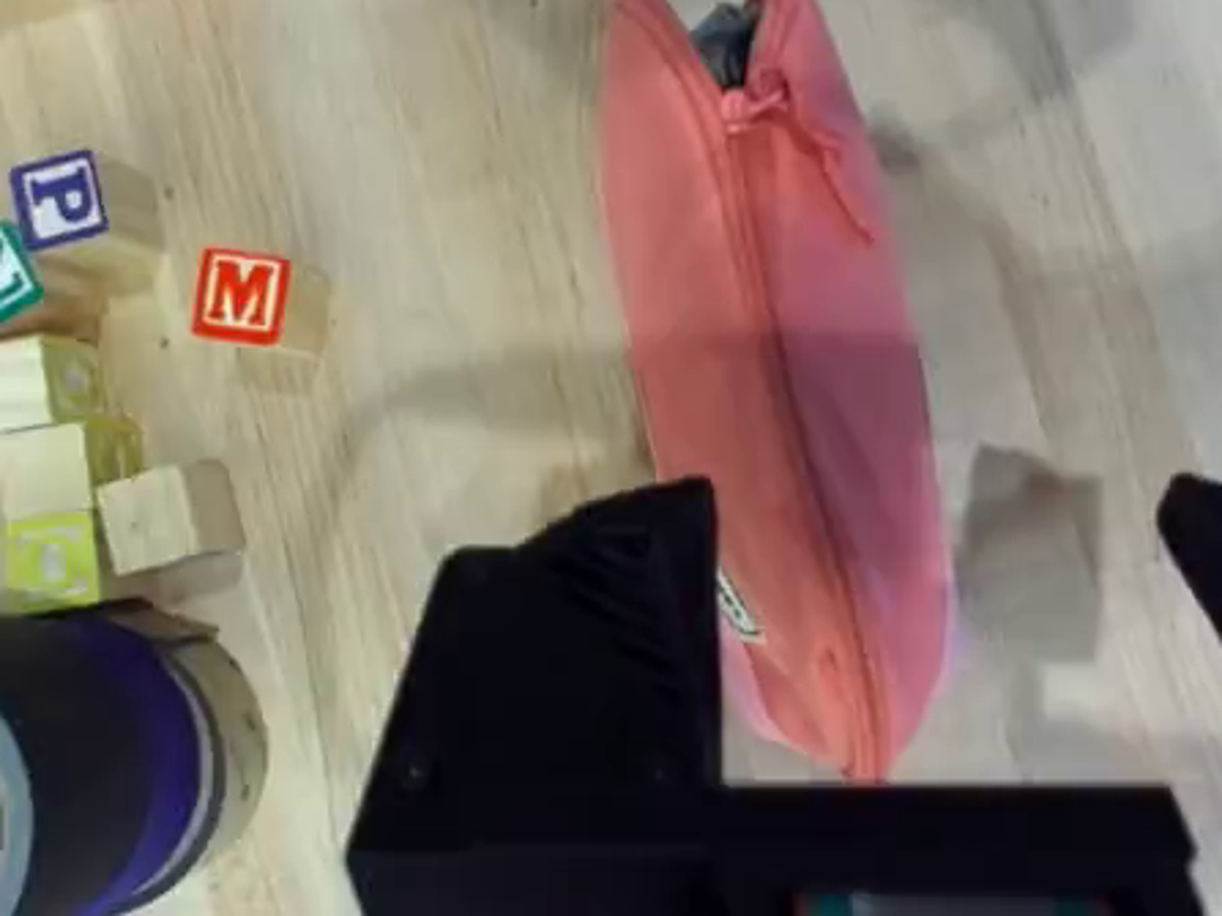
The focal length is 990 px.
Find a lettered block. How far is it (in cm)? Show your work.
Location: (53, 343)
Edges: (20, 339), (35, 428)
Span in pixels = sqrt((35 - 20)**2 + (428 - 339)**2) = 90 px
Real span ~ 2.9 cm
Depth = focal length * real span / span in pixels = 990 * 2.9 / 90 = 31.9 cm
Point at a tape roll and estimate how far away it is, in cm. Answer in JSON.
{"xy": [39, 756], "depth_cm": 25.4}
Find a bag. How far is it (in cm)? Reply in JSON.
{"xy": [777, 373], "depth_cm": 24.8}
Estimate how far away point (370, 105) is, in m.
0.352
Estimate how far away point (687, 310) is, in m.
0.262
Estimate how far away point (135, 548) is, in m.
0.319
